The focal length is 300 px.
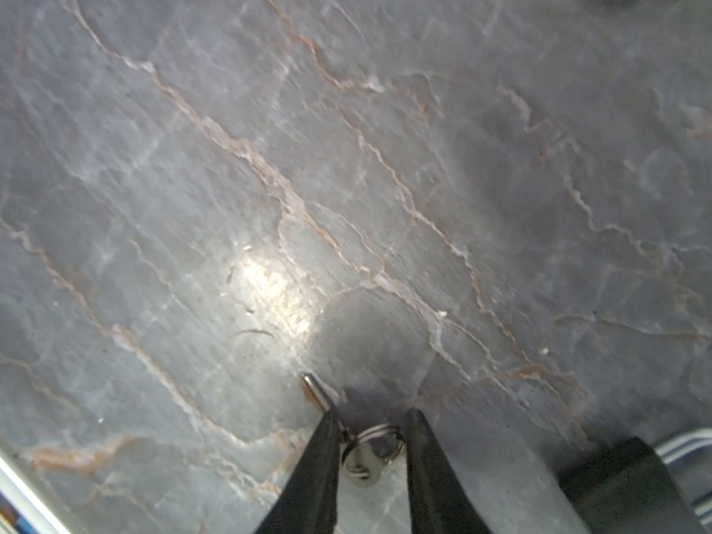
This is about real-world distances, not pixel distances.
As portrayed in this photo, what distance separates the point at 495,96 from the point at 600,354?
81 millimetres

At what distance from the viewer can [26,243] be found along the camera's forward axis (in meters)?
0.105

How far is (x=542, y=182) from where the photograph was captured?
8.6 centimetres

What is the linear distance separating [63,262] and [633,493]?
0.189m

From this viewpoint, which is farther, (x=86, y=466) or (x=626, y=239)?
(x=86, y=466)

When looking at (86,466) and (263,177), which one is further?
(86,466)

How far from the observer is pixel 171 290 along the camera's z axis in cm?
10.2

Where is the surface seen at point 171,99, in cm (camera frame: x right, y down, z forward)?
(-5.7, -4.9, 9.4)

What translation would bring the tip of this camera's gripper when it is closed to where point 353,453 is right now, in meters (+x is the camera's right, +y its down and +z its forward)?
(-0.005, 0.010, 0.006)

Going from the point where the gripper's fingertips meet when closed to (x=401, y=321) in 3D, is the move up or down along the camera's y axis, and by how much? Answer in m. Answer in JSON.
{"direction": "up", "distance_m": 0.031}

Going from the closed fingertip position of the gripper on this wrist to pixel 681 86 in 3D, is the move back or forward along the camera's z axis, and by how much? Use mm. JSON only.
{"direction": "back", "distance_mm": 17}

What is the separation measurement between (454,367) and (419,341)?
0.014 m

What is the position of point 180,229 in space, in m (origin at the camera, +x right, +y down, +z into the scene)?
(-0.056, -0.011, 0.099)

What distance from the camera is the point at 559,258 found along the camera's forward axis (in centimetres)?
8.8

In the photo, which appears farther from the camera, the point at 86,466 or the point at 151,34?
the point at 86,466

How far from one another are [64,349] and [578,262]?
0.171m

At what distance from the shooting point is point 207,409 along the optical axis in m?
0.107

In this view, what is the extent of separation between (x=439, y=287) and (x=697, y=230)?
0.078 metres

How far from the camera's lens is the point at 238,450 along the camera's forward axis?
10.7 cm

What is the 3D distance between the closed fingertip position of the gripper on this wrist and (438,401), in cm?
2.4

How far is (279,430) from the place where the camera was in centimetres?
10.5

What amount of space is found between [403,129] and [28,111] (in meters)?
0.118

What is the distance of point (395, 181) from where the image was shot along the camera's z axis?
9.0 centimetres

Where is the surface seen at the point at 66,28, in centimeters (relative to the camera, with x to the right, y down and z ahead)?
(-8.8, -6.8, 9.5)

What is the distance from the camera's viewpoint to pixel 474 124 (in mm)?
86
